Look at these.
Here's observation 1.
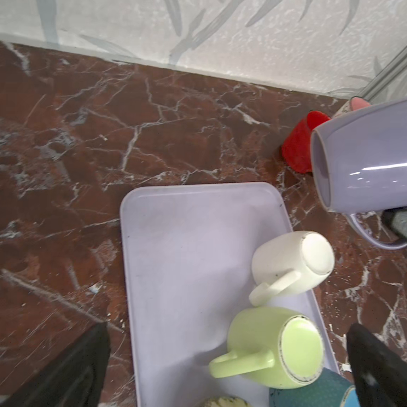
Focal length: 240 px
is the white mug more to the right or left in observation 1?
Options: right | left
right
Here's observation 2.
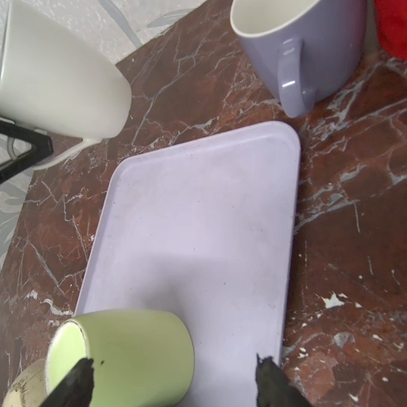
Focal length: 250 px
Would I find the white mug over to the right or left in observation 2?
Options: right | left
left
